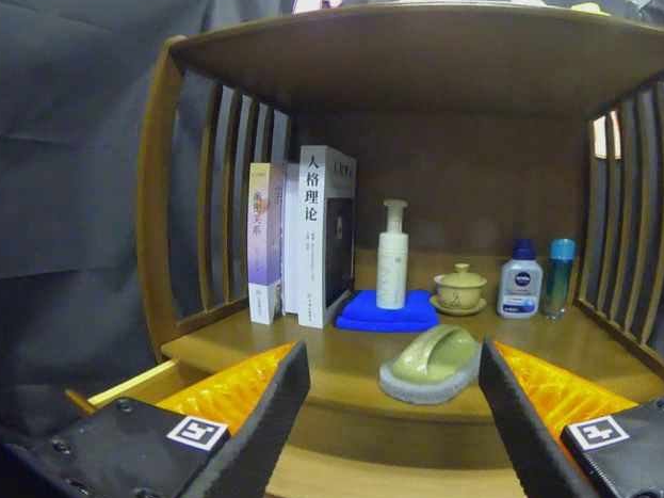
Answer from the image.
Q: I need to know which is nearer the camera, the countertop located at (351, 357) or the white pump bottle located at (391, 255).
A: Of the countertop located at (351, 357) and the white pump bottle located at (391, 255), the camera is closer to the countertop.
Q: what depth is point (237, 249) at
(Unit: centimetres) No need to be exact.
A: Measured from the camera, point (237, 249) is 51cm away.
Q: How far does point (554, 388) lie from the point of view of this shot? (Unit: centimetres) No need to be exact.
A: The z-distance from the camera to point (554, 388) is 9cm.
